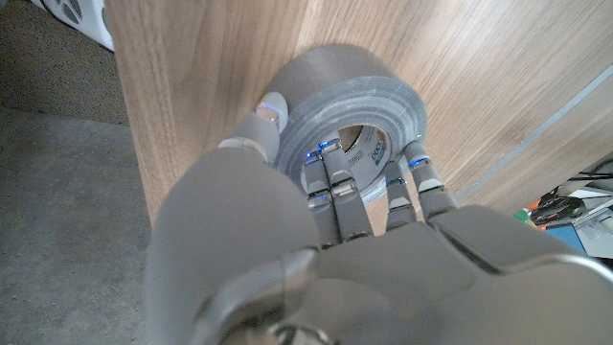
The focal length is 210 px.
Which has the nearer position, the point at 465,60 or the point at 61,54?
the point at 465,60

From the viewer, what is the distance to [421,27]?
14.4cm

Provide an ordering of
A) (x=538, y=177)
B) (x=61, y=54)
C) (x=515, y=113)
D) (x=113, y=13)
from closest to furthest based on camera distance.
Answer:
(x=113, y=13) < (x=515, y=113) < (x=538, y=177) < (x=61, y=54)

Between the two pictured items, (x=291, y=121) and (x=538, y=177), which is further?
(x=538, y=177)

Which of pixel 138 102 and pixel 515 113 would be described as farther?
pixel 515 113

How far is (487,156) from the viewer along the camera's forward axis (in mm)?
257

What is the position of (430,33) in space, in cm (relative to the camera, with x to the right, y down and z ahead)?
(8.6, -9.6, 14.8)

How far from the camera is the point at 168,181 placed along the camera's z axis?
182 mm

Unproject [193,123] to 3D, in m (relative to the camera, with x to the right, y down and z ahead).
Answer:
(-0.082, -0.040, 0.154)

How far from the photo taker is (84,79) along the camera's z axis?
2.584ft

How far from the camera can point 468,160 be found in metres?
0.253

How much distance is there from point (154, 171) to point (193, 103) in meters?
0.068

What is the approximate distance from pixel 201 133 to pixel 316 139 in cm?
9.4

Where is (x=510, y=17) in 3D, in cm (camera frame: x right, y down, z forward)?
(14.6, -10.9, 15.3)

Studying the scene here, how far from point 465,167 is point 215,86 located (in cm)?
28.5

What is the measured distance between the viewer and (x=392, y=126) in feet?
0.411

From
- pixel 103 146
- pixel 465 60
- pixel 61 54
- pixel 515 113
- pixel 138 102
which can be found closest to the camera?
pixel 138 102

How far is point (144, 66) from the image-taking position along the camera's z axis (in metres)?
0.126

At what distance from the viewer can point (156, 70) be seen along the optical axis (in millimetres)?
128

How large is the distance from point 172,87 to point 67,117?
3.773ft

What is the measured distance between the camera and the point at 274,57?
137 mm

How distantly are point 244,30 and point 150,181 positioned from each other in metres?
0.136

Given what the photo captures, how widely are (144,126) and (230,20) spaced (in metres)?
0.090
